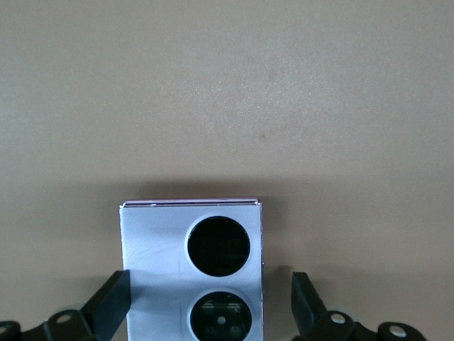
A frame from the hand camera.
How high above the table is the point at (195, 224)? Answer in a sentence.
Measured up from the table, the point at (195, 224) is at 1.6 cm.
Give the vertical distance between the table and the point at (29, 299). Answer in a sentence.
The point at (29, 299) is 0.0 cm above the table.
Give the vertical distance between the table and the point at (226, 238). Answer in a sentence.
Relative to the table, the height of the point at (226, 238) is 1.6 cm.
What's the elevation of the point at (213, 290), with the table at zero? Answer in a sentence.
Relative to the table, the height of the point at (213, 290) is 1.6 cm.
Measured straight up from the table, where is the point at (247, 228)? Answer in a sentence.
The point at (247, 228) is 1.6 cm above the table.
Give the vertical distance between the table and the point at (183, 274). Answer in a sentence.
Measured up from the table, the point at (183, 274) is at 1.6 cm.
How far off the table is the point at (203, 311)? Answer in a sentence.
The point at (203, 311) is 1.6 cm above the table.
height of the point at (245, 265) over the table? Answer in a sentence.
The point at (245, 265) is 1.6 cm above the table.
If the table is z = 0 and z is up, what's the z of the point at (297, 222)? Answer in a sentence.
The point at (297, 222) is 0.0 cm above the table.
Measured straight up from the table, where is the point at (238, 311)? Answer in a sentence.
Measured up from the table, the point at (238, 311) is at 1.6 cm.
